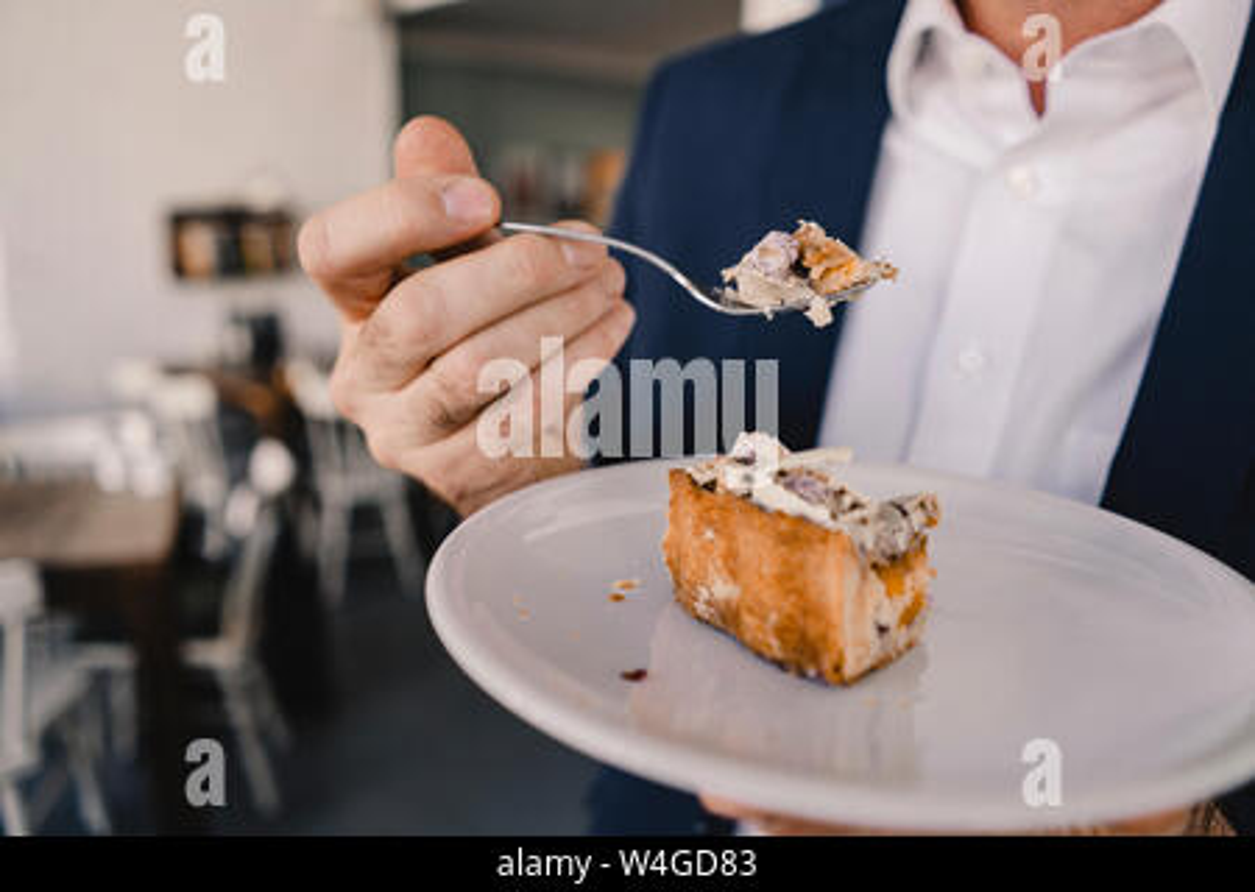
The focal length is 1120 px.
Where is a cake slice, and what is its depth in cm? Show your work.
Location: (799, 558)
Endpoints: (670, 491), (921, 620)
Apparent size = sqrt((921 - 670)^2 + (620 - 491)^2) = 282 px
Actual size ≈ 7.1 cm
Distance from the camera = focal length * actual size / apparent size = 1120 * 7.1 / 282 = 28.2 cm
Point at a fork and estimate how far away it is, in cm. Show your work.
Location: (695, 291)
Endpoints: (500, 224), (857, 296)
Apparent size = sqrt((857 - 500)^2 + (296 - 224)^2) = 364 px
Actual size ≈ 10.8 cm
Distance from the camera = focal length * actual size / apparent size = 1120 * 10.8 / 364 = 33.2 cm
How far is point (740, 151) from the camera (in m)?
0.41
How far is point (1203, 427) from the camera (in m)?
0.31
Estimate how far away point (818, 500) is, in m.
0.28
